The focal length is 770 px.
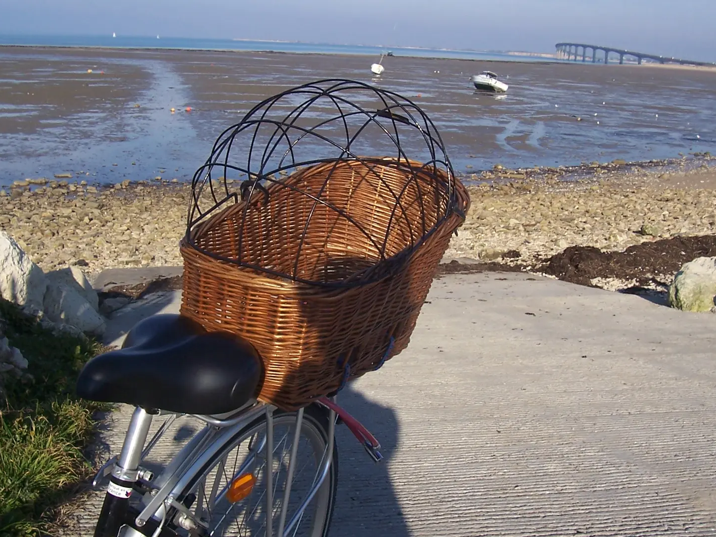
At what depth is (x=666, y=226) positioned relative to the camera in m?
10.9

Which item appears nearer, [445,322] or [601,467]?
[601,467]

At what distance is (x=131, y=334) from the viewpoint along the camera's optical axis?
215 cm

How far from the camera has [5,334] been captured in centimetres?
423

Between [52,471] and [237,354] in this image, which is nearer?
[237,354]

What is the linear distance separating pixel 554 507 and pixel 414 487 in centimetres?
61

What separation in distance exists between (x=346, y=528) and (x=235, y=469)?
34.0 inches

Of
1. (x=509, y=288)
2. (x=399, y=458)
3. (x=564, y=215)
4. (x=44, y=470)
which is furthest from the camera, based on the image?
(x=564, y=215)

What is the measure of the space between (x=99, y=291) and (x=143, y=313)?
48.9 inches

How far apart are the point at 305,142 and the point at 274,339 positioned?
614 inches

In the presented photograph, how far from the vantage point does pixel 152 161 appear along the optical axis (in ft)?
52.0

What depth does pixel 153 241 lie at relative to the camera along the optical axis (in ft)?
31.0

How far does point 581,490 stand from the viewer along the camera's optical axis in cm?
343

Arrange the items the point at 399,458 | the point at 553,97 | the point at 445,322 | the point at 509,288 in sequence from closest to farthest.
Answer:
the point at 399,458 → the point at 445,322 → the point at 509,288 → the point at 553,97

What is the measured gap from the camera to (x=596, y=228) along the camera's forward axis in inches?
423

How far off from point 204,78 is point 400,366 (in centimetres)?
3562

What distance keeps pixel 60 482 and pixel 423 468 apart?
160cm

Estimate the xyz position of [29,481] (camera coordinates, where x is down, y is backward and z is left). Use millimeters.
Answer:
(852, -3070, 1313)

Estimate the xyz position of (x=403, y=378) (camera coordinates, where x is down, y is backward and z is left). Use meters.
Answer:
(0.67, -4.70, -0.28)

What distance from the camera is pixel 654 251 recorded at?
8.50 m

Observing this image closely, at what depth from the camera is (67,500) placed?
10.2 feet

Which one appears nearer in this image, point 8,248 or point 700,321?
point 8,248

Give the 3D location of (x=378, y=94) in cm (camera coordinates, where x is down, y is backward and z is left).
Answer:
(-65, -286, -8)
